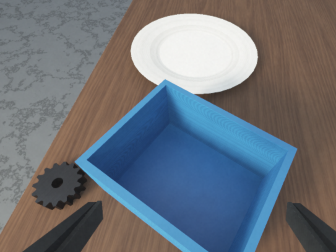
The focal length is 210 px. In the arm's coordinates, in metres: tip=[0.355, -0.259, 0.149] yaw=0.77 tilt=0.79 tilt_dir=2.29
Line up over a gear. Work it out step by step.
Gear: at (54, 181)
Where the gripper would land if it went straight down: (189, 239)
Gap right in the image ≈ -0.161 m
Gap up in the image ≈ 0.059 m
Image right, in the arm's axes = (cos(yaw), sin(yaw)) = (cos(0.77), sin(0.77)) = (0.718, 0.696)
Image up, in the arm's axes = (-sin(yaw), cos(yaw)) = (-0.696, 0.718)
Move = gap right × image right + gap up × image up = -0.161 × (0.718, 0.696) + 0.059 × (-0.696, 0.718) = (-0.157, -0.070) m
Target = tip + move = (0.355, -0.259) + (-0.157, -0.070) = (0.198, -0.329) m
Length of the move = √((-0.157)² + (-0.070)²) = 0.172 m
Already lined up (within 0.02 m)? 0.172 ≥ 0.02, so no
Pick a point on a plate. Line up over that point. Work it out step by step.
Plate: at (194, 52)
Where the gripper would land if it went straight down: (189, 239)
Gap right in the image ≈ 0.003 m
Gap up in the image ≈ 0.324 m
Image right, in the arm's axes = (cos(yaw), sin(yaw)) = (cos(0.77), sin(0.77)) = (0.718, 0.696)
Image up, in the arm's axes = (-sin(yaw), cos(yaw)) = (-0.696, 0.718)
Move = gap right × image right + gap up × image up = 0.003 × (0.718, 0.696) + 0.324 × (-0.696, 0.718) = (-0.223, 0.235) m
Target = tip + move = (0.355, -0.259) + (-0.223, 0.235) = (0.132, -0.024) m
Length of the move = √((-0.223)² + 0.235²) = 0.324 m
Already lined up (within 0.02 m)? 0.324 ≥ 0.02, so no
